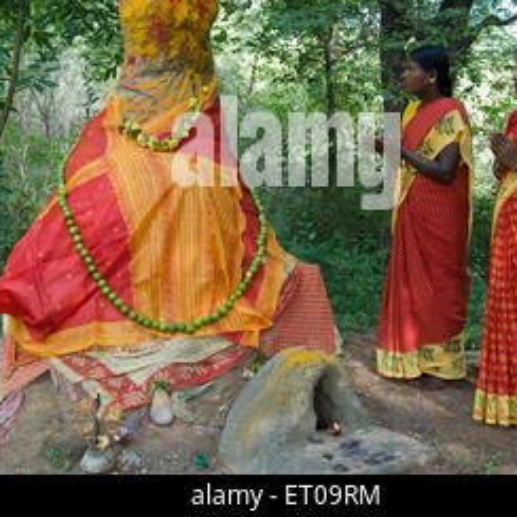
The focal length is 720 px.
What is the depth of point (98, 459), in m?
3.105
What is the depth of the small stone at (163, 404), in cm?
342.0
